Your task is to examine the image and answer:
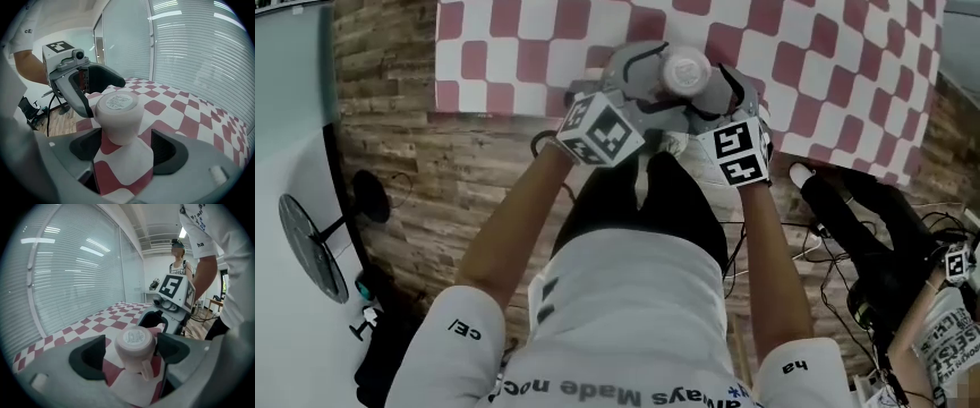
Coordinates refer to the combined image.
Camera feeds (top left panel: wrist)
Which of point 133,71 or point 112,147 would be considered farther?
point 133,71

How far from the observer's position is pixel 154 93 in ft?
1.034

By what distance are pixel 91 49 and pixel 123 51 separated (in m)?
1.720

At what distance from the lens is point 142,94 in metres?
0.311

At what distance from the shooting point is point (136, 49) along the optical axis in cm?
51.7

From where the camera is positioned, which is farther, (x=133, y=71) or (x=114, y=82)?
(x=133, y=71)

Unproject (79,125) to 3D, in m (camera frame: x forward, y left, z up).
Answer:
(0.164, 0.157, -0.081)

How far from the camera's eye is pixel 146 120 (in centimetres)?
16.9

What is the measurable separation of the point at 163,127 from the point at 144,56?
61.4cm

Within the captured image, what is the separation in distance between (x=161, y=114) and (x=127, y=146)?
142 mm

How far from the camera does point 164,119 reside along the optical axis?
6.38 inches

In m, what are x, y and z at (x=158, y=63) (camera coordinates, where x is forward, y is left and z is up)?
(0.421, -0.266, 0.314)

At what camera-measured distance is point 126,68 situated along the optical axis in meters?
0.775

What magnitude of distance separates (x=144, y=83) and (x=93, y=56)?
2.200 meters

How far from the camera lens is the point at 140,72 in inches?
24.31

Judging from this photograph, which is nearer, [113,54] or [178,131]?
[178,131]

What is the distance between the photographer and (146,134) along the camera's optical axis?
13.2cm
